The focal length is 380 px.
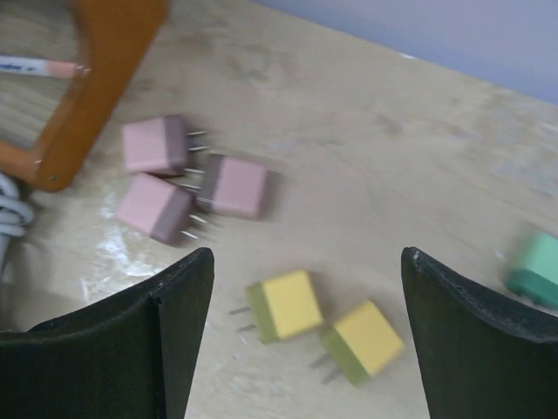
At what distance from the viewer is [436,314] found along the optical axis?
10.4cm

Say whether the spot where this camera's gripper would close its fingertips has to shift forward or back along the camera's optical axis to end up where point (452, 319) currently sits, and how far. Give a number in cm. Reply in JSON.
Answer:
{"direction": "back", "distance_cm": 5.7}

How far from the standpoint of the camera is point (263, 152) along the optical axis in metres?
0.31

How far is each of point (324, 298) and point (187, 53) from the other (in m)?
0.24

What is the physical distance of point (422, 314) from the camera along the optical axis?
0.12 metres

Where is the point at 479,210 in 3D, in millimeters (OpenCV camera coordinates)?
(160, 1, 290)

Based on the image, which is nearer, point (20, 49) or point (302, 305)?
point (302, 305)

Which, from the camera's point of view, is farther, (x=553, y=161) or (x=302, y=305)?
(x=553, y=161)

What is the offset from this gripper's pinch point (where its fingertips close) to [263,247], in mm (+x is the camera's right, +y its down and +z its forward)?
(-23, 11, 144)

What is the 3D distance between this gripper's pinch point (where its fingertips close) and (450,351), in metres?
0.07

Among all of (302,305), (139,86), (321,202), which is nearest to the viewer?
(302,305)

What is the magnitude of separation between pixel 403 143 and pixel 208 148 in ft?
0.52

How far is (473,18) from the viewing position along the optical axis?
26.5 cm

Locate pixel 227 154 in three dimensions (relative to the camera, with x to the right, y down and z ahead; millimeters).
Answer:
(-41, -44, 311)

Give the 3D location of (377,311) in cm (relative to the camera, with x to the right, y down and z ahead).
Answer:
(6.7, 7.0, 25.4)

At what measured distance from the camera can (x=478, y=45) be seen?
11.21 inches

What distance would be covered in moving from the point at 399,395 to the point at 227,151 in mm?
227

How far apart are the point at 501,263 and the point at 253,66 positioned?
0.849 ft

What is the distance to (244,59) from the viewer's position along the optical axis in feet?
1.08

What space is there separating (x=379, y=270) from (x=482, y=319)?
212 millimetres

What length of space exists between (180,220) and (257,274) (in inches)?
2.70

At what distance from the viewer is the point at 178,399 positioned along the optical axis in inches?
4.40

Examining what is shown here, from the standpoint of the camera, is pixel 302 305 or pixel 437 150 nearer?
pixel 302 305

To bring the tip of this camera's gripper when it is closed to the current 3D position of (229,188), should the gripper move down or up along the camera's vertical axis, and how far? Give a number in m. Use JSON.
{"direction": "up", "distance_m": 0.032}

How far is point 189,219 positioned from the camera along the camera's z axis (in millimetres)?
289

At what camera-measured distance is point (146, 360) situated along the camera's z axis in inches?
3.60

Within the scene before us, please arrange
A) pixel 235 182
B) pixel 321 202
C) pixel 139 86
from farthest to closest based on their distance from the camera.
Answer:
pixel 139 86 → pixel 321 202 → pixel 235 182
